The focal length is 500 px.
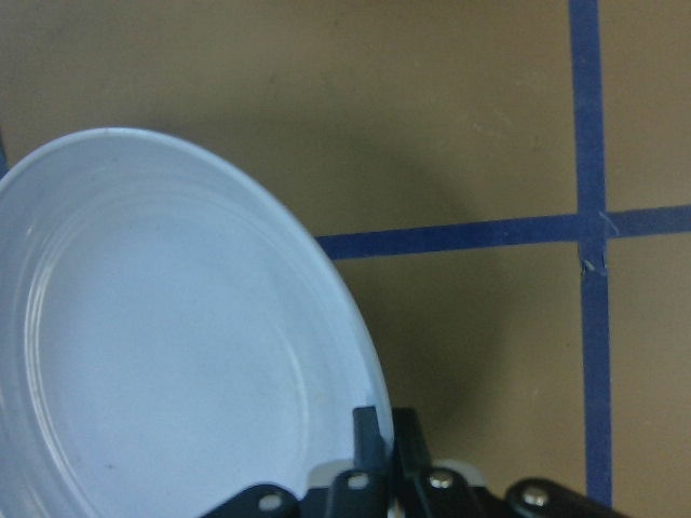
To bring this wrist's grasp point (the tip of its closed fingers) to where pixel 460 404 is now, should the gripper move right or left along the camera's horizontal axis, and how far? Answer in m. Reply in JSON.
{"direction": "right", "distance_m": 0.033}

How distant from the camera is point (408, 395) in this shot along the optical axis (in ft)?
0.667

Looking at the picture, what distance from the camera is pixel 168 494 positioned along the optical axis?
0.689ft

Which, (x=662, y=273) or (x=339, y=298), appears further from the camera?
(x=662, y=273)

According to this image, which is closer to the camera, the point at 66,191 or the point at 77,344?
the point at 66,191

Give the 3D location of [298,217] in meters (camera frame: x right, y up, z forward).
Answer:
(-0.020, 0.017, 0.199)

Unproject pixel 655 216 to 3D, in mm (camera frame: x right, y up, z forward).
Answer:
(112, 16, 183)

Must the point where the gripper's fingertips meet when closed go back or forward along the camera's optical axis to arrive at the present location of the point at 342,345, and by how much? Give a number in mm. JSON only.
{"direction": "forward", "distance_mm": 19}

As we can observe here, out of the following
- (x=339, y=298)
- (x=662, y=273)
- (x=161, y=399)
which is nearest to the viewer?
(x=339, y=298)

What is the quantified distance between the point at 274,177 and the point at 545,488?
0.142m

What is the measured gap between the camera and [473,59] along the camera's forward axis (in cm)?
18.3

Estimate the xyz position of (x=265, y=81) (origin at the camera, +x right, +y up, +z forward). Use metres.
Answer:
(-0.032, 0.069, 0.194)

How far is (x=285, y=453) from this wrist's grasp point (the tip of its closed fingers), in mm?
53

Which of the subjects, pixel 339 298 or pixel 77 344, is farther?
pixel 77 344

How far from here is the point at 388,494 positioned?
0.117m

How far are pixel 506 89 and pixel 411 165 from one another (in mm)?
44

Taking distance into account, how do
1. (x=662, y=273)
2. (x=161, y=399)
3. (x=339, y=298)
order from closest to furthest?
1. (x=339, y=298)
2. (x=662, y=273)
3. (x=161, y=399)

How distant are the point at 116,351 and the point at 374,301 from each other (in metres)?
0.108

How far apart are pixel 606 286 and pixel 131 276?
183 mm

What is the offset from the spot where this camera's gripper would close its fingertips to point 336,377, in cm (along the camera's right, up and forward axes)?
(-1.6, 1.5, 2.2)

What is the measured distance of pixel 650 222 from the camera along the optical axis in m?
0.183

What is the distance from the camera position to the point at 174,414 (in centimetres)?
20.6

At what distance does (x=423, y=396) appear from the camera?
0.203 m

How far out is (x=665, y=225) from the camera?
0.183 meters

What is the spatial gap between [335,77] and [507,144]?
6.9 centimetres

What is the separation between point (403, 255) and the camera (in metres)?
0.196
